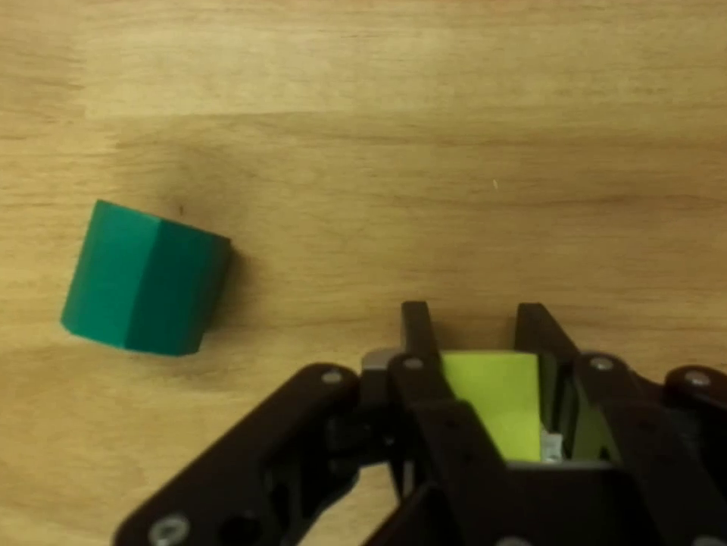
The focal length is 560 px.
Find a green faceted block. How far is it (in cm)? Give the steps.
Position in the image: (148, 277)
Endpoints: (127, 349), (166, 219)
Span in pixels = √((166 − 127)² + (349 − 219)²) = 136 px
Real span ≈ 3.6 cm
Depth = focal length × real span / span in pixels = 560 × 3.6 / 136 = 14.8 cm
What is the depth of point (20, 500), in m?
0.187
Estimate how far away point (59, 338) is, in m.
0.188
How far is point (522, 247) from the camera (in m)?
0.177
